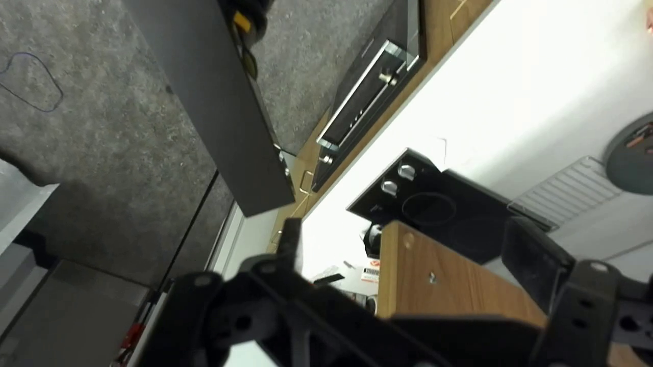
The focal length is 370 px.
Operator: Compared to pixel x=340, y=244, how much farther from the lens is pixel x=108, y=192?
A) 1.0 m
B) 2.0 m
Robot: B)
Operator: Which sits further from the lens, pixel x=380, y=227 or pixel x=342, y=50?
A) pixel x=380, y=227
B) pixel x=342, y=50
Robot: B)
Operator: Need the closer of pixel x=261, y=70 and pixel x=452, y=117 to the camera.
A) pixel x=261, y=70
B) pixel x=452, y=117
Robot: B)
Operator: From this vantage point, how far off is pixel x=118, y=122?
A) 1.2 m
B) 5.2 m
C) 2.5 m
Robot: C)
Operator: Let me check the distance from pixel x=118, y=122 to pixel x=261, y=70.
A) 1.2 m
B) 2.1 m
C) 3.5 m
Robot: A)
